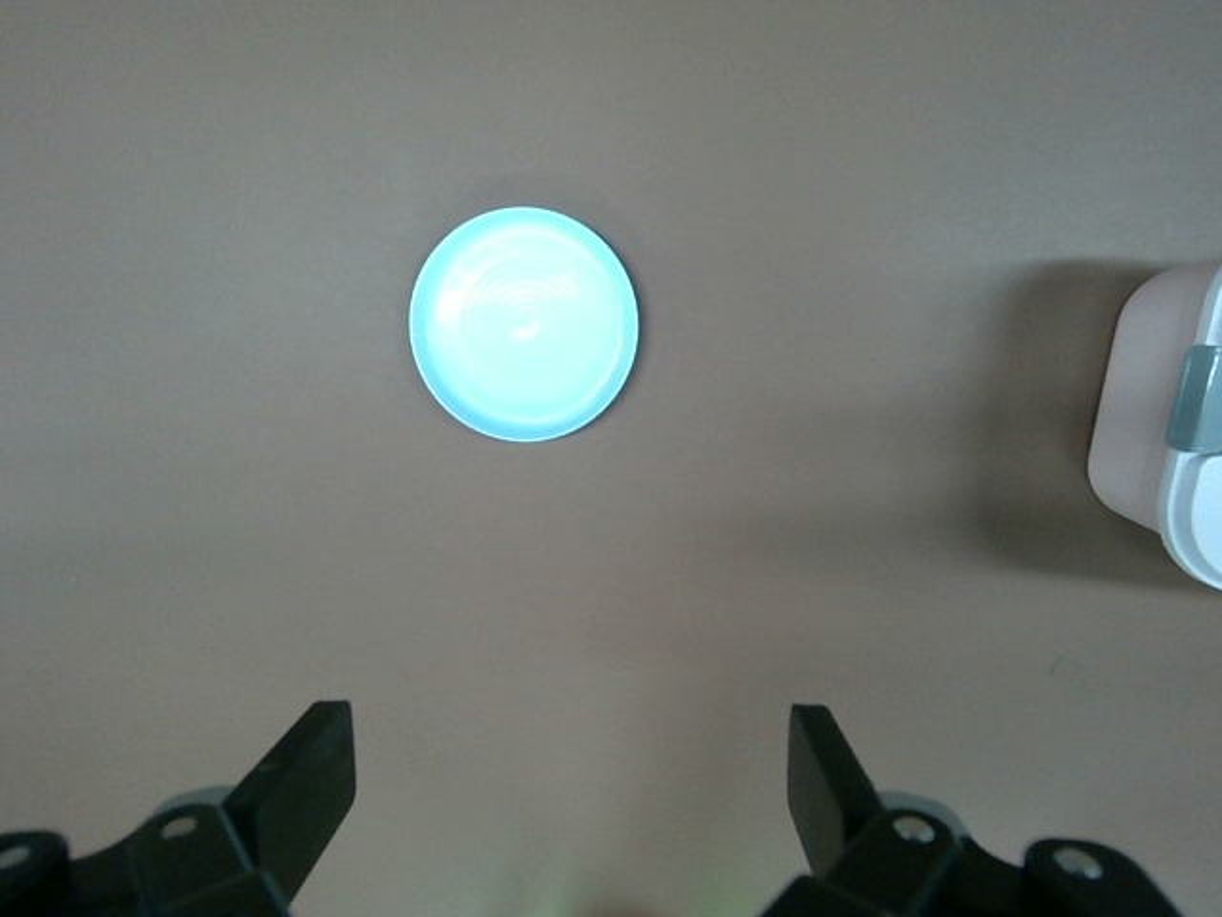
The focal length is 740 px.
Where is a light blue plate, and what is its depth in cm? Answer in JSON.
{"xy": [526, 325], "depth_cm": 60.2}
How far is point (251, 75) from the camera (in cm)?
58.7
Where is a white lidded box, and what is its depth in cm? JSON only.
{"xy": [1165, 442], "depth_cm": 46.3}
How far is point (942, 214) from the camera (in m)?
0.576
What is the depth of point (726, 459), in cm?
61.9
